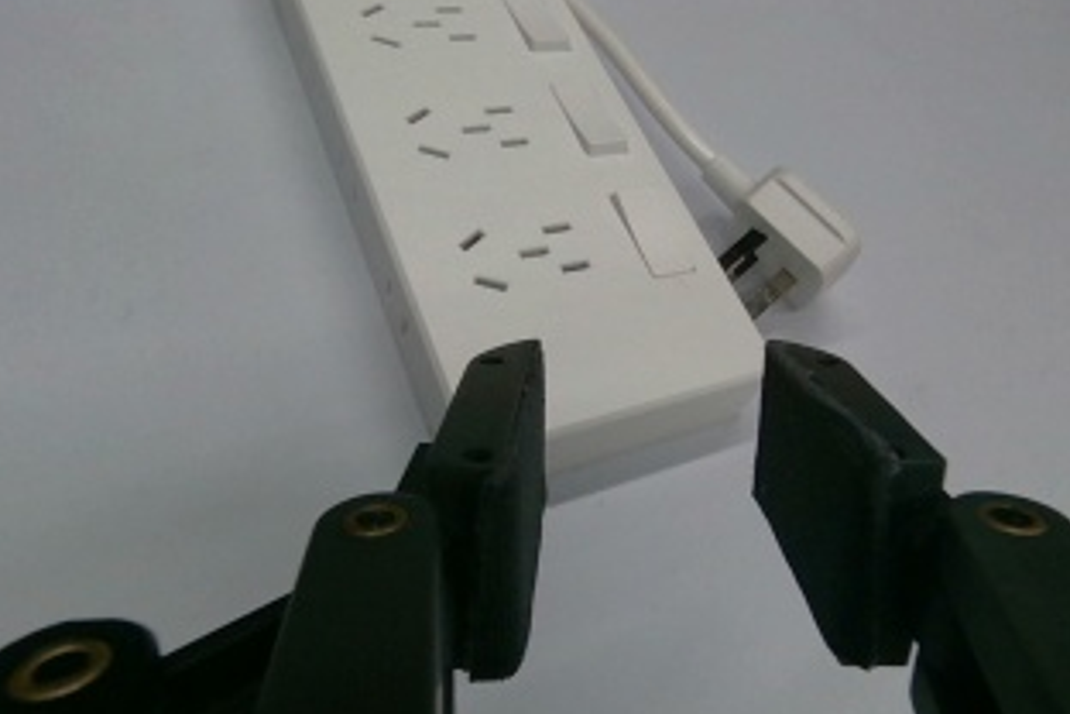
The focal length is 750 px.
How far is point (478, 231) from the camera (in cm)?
19.0
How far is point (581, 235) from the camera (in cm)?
19.9
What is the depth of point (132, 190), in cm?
19.6
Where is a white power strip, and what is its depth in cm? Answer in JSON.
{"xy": [519, 217], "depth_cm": 19.7}
